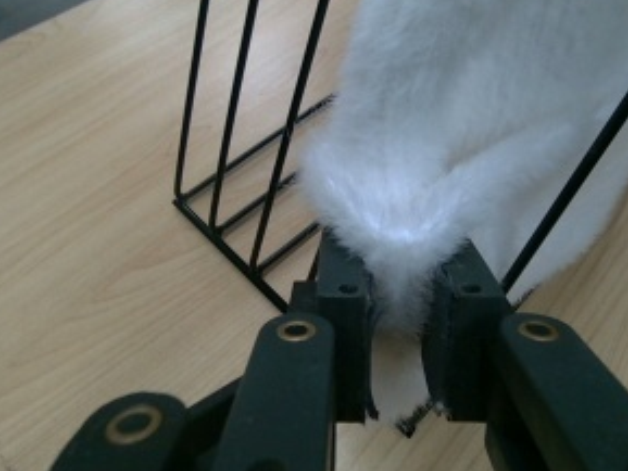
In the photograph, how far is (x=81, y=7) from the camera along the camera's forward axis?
1.199 ft

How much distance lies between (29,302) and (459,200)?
0.673 feet

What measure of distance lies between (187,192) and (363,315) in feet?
0.616

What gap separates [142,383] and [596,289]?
199 mm

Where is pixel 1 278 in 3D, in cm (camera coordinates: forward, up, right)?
(23.0, -2.0, -14.8)

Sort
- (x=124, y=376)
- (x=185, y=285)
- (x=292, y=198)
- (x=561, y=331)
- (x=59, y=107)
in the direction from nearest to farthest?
1. (x=561, y=331)
2. (x=124, y=376)
3. (x=185, y=285)
4. (x=292, y=198)
5. (x=59, y=107)

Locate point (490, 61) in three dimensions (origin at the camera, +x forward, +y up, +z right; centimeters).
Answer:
(10.4, 4.0, 4.0)

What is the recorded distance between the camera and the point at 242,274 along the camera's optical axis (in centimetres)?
22.1

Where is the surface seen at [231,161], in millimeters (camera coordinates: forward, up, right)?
(257, 40, -44)

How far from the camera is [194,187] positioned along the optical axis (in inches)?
9.79

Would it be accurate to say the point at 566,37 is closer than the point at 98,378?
Yes

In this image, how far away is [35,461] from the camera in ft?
0.598

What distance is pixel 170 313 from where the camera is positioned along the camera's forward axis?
21.2 centimetres

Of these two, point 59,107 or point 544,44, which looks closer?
point 544,44

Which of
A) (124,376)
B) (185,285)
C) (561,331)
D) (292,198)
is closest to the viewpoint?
(561,331)

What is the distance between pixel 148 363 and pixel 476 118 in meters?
0.162

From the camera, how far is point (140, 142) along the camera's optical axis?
0.276 m

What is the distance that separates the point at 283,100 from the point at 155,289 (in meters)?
0.138

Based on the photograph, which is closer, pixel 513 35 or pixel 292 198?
pixel 513 35

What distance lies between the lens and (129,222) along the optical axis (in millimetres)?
243

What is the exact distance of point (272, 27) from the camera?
33.4cm

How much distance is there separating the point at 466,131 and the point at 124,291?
0.173 m

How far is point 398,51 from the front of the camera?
0.095 meters
